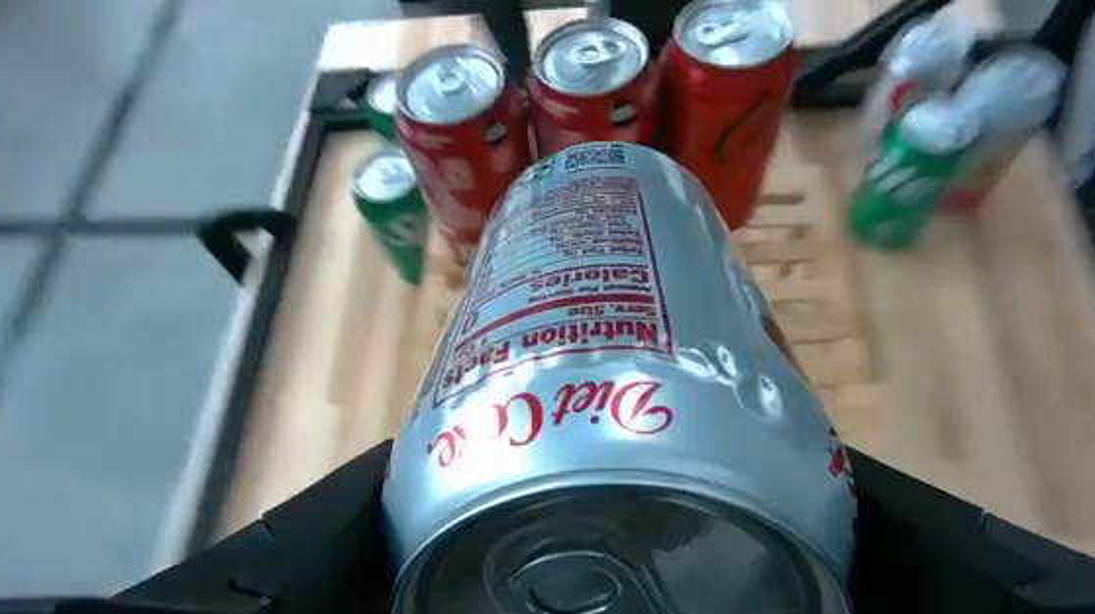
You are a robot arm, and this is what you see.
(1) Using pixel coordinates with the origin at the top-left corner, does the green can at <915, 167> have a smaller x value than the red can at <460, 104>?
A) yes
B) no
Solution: B
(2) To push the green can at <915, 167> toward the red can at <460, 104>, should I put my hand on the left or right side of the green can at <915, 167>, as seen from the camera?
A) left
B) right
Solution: B
